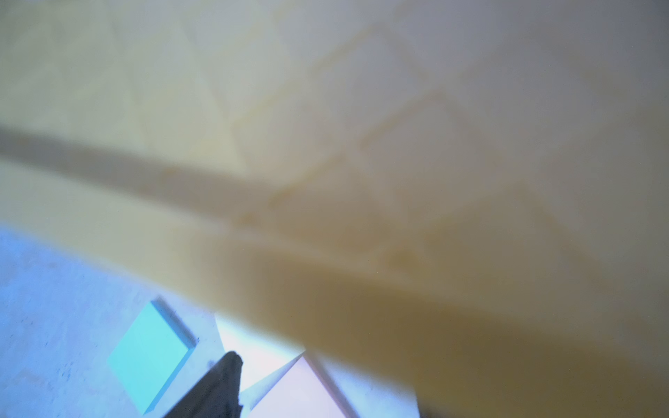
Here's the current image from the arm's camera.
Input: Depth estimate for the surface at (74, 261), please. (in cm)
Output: 31.8 cm.
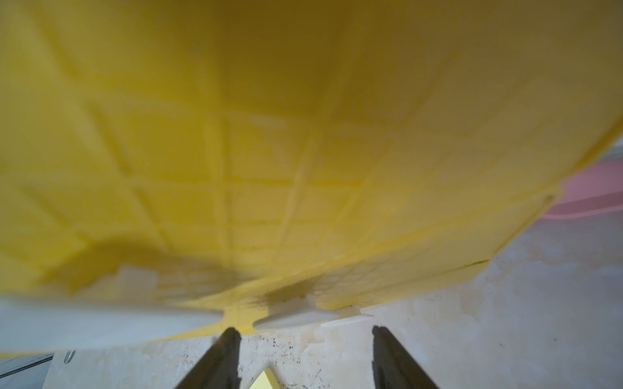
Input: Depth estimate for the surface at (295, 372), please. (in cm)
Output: 20.5 cm.
